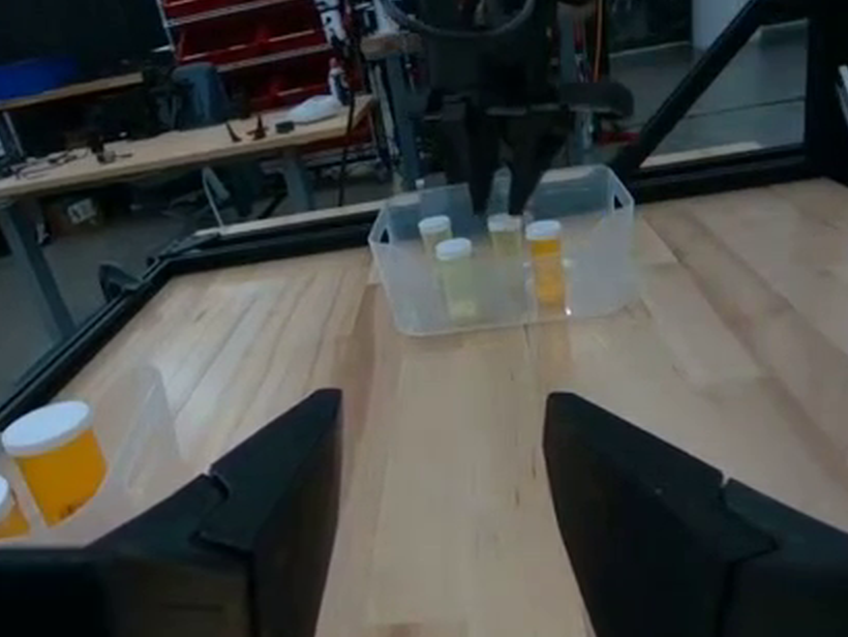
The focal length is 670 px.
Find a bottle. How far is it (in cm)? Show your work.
Position in the image: (453, 251)
Endpoints: (451, 238), (461, 321)
Apparent size = sqrt((461 - 451)^2 + (321 - 238)^2) = 84 px
Real size: about 6.6 cm
Depth = focal length * real size / apparent size = 670 * 6.6 / 84 = 52.6 cm
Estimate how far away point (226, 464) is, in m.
0.078
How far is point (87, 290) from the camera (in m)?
3.230
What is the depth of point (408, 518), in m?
0.348
